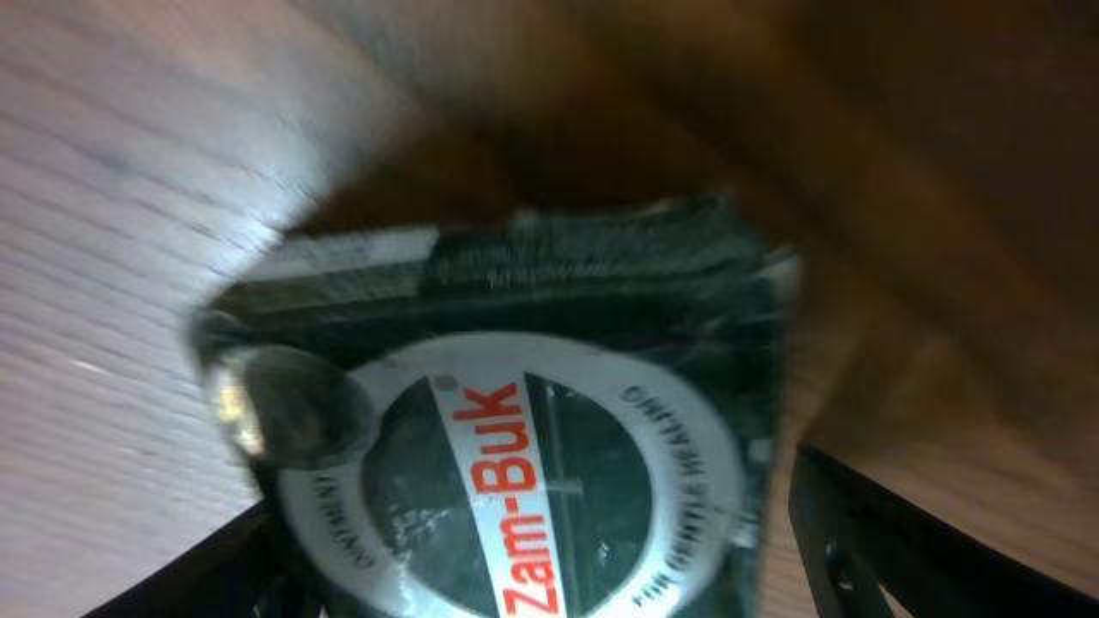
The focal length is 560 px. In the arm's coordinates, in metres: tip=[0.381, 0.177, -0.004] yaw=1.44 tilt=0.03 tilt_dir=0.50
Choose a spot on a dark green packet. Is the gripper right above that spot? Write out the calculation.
Dark green packet: at (493, 388)
Going straight down, the gripper lands at: (543, 488)
Offset right in the picture ≈ -0.005 m
Offset up in the picture ≈ 0.039 m
Picture right, in the arm's axes = (cos(yaw), sin(yaw)) = (cos(1.44), sin(1.44)) = (0.130, 0.991)
Picture up, in the arm's axes = (-sin(yaw), cos(yaw)) = (-0.991, 0.130)
Move = offset right · picture right + offset up · picture up = -0.005 · (0.130, 0.991) + 0.039 · (-0.991, 0.130) = (-0.039, 0.000) m
Target = tip + move = (0.381, 0.177) + (-0.039, 0.000) = (0.342, 0.177) m
Distance to move = √((-0.039)² + 0.000²) = 0.039 m
Lined up (within 0.02 m)? 0.039 ≥ 0.02, so no
